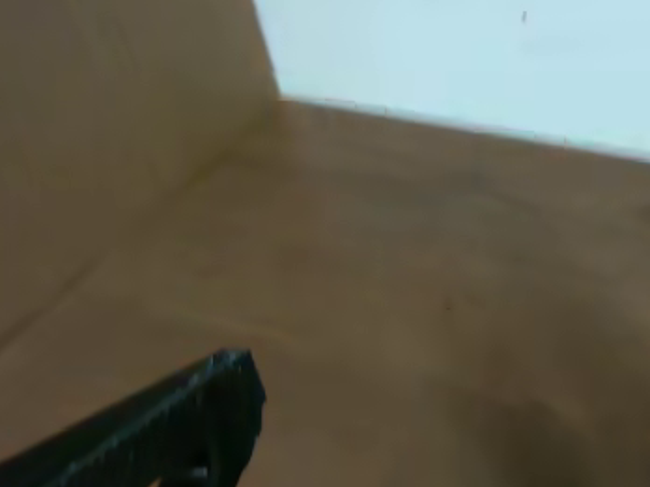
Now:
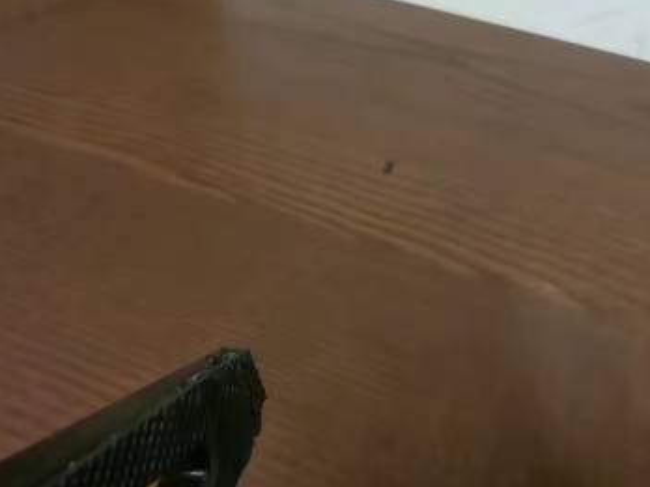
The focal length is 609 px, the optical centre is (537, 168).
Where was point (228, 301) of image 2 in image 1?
[361, 446]
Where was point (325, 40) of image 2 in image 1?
[384, 181]
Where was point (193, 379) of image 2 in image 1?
on the gripper
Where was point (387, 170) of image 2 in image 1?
[447, 308]
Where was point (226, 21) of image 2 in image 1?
[306, 173]
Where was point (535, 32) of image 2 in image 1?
[549, 140]
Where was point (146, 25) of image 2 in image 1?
[248, 189]
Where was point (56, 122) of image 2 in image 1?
[213, 303]
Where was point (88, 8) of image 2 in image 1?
[202, 178]
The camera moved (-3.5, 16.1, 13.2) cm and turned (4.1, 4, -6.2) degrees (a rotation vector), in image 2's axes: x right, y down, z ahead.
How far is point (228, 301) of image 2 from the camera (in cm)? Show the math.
Match in image 1: (361, 446)
Lens distortion: small
Without the rotation = (361, 446) rotated by (-4.1, -4, 6.2) degrees = (273, 484)
Shift in y = 484 - 301 = 183 px
Pixels from centre = 484 - 168 = 316 px
Depth = (focal length * move down - pixels from centre * move ahead) / shift = (609 * 16.1 - 316 * 13.2) / 183 = (9804.9 - 4171.2) / 183 = 5633.7 / 183 = 30.8 cm
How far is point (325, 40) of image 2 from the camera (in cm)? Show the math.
Match in image 1: (384, 181)
Lens distortion: small
Without the rotation = (384, 181) rotated by (-4.1, -4, 6.2) degrees = (335, 206)
Shift in y = 206 - 40 = 166 px
Pixels from centre = 206 - 168 = 38 px
Depth = (focal length * move down - pixels from centre * move ahead) / shift = (609 * 16.1 - 38 * 13.2) / 166 = (9804.9 - 501.6) / 166 = 9303.3 / 166 = 56.0 cm
